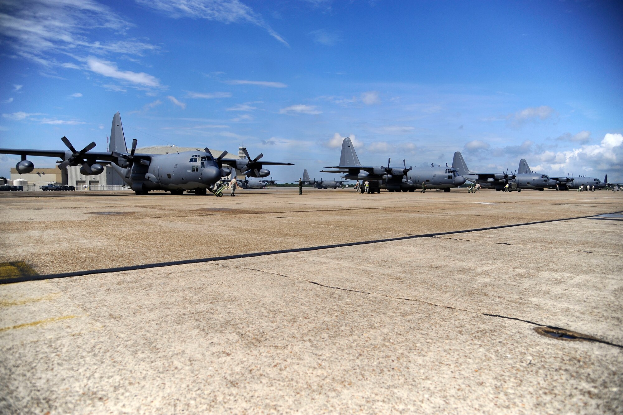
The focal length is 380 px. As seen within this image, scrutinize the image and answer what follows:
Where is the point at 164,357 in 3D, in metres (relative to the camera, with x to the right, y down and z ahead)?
(-0.87, 0.89, 2.25)

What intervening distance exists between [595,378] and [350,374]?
4.25 ft

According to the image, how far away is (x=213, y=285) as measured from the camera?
3.85m

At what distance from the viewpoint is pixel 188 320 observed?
2859 mm

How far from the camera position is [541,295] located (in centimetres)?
355

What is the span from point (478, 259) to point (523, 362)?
3295 millimetres

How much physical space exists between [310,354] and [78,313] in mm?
1930

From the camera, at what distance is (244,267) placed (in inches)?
183

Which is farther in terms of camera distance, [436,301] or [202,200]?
[202,200]

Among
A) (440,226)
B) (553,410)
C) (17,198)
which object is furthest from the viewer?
(17,198)

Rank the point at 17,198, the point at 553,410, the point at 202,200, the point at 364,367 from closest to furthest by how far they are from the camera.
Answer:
the point at 553,410
the point at 364,367
the point at 202,200
the point at 17,198

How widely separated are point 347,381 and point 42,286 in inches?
130

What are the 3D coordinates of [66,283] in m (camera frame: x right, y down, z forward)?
(-2.48, 0.77, 3.83)

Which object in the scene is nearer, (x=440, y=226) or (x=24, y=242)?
(x=24, y=242)

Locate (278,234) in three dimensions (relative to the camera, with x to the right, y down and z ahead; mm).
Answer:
(-674, 544, 7691)

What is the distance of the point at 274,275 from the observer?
4301mm

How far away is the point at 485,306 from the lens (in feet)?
10.6

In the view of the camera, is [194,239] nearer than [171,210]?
Yes

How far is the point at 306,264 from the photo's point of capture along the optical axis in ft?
16.1

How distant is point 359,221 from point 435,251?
4469mm

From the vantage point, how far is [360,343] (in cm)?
247

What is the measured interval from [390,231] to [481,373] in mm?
6273

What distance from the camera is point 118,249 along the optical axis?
18.9ft
